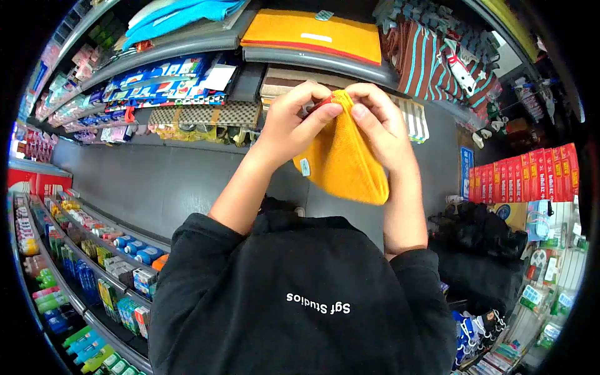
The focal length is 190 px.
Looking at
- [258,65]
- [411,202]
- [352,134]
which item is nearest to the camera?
[352,134]

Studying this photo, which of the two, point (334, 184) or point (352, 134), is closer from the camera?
point (352, 134)

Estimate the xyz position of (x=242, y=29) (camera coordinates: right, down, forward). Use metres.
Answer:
(-0.143, -0.400, 0.326)

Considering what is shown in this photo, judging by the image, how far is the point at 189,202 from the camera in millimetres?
1551

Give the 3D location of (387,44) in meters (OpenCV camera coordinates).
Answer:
(0.224, -0.386, 0.350)

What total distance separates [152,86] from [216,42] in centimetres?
46.3

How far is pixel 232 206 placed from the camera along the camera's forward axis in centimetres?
27.3

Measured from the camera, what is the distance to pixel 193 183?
1563 millimetres

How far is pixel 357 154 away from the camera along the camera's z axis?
0.735 ft

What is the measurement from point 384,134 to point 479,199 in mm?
2064

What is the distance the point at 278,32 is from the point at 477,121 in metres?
2.54

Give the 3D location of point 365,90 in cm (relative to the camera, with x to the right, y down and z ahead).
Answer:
(7.4, -11.8, 18.9)

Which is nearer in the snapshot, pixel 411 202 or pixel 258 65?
pixel 411 202

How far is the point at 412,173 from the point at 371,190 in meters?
0.06

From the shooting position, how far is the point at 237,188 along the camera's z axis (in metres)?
0.26

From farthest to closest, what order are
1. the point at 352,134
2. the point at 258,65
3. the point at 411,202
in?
the point at 258,65 > the point at 411,202 > the point at 352,134

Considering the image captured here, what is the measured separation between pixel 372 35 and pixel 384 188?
44.3 centimetres

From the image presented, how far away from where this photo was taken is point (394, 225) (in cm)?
29.4

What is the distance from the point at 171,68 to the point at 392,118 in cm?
66.5

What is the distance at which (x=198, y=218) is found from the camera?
0.28 m

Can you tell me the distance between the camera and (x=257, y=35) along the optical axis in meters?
0.34

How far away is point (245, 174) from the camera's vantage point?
0.825 ft
